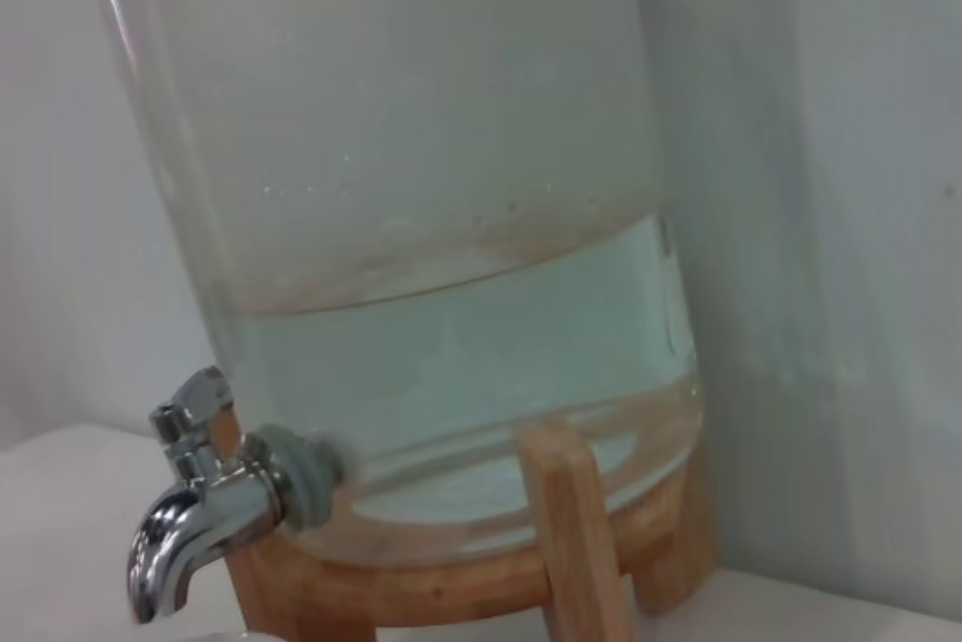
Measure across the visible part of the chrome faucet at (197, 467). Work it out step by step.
Physical span ≈ 4.4 cm
Edges: (161, 407), (244, 545)
Apparent span = sqrt((244 - 161)^2 + (545 - 407)^2) = 161 px
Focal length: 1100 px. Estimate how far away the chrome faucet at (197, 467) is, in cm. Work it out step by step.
Distance from the camera = focal length * physical span / apparent span = 1100 * 4.4 / 161 = 30.1 cm
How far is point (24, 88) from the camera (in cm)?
73.3
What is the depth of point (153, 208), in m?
0.694
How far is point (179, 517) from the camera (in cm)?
30.2
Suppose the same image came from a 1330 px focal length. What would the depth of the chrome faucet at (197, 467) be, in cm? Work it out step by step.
Distance from the camera = focal length * physical span / apparent span = 1330 * 4.4 / 161 = 36.3 cm
